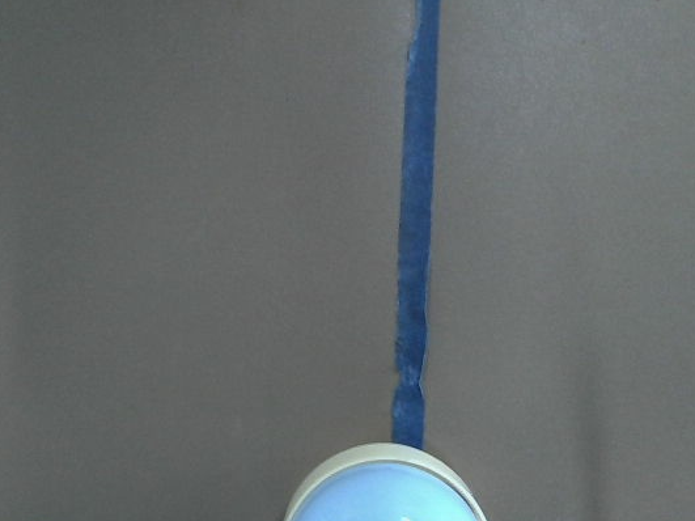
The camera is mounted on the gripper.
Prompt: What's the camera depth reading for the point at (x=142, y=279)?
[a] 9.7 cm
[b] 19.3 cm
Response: [b] 19.3 cm

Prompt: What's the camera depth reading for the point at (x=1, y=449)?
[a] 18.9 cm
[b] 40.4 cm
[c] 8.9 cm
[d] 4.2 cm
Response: [a] 18.9 cm

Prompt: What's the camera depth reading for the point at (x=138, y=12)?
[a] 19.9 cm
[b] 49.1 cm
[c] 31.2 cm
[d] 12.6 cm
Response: [a] 19.9 cm

